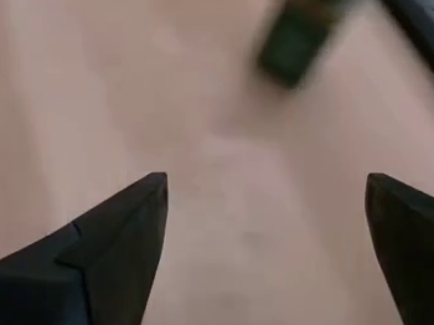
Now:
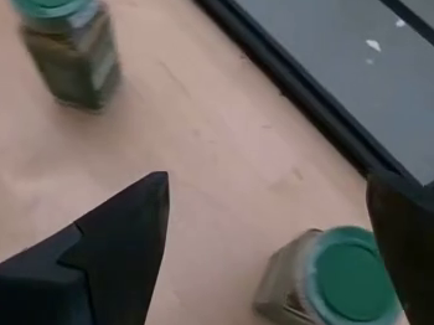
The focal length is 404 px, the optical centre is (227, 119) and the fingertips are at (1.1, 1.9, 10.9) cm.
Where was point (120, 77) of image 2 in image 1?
[320, 66]
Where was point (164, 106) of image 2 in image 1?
[357, 104]
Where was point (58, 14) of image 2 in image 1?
out of view
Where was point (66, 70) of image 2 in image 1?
[303, 40]
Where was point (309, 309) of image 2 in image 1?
out of view
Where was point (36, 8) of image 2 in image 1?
out of view
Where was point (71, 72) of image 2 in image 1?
[305, 45]
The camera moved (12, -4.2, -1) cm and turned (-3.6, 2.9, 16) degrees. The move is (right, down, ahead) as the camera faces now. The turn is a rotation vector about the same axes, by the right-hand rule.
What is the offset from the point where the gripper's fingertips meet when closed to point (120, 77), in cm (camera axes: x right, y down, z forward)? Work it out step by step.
In image 1: (320, 66)
Lens distortion: small
With the camera's turn undone = (320, 66) rotated by (3.6, -2.9, -16) degrees = (278, 20)
Shift in x = 278 - 120 = 158 px
Pixels from centre = 278 - 227 = 51 px
Depth = (focal length · move right - pixels from centre · move ahead) / shift = (404 · 12 - 51 · (-1)) / 158 = (4848 - (-51)) / 158 = 4899 / 158 = 31.0 cm
Right of the camera = (x - centre x) · depth / focal length = (120 - 227) · 31.0 / 404 = -8.2 cm
Down from the camera = (y - centre y) · depth / focal length = (77 - 119) · 31.0 / 404 = -3.2 cm
Offset = (right, down, depth) - fingertips = (-8.2, -3.2, 31.0) - (1.1, 1.9, 10.9) = (-9.3, -5.1, 20.1) cm
Would closing now pinch that exact spot? no
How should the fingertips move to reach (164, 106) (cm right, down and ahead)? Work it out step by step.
In image 1: (357, 104)
Lens distortion: small
With the camera's turn undone = (357, 104) rotated by (3.6, -2.9, -16) degrees = (323, 47)
Shift in x = 323 - 164 = 159 px
Pixels from centre = 323 - 227 = 96 px
Depth = (focal length · move right - pixels from centre · move ahead) / shift = (404 · 12 - 96 · (-1)) / 159 = (4848 - (-96)) / 159 = 4944 / 159 = 31.1 cm
Right of the camera = (x - centre x) · depth / focal length = (164 - 227) · 31.1 / 404 = -4.8 cm
Down from the camera = (y - centre y) · depth / focal length = (106 - 119) · 31.1 / 404 = -1.0 cm
Offset = (right, down, depth) - fingertips = (-4.8, -1.0, 31.1) - (1.1, 1.9, 10.9) = (-5.9, -2.9, 20.2) cm
Would closing now pinch that exact spot? no
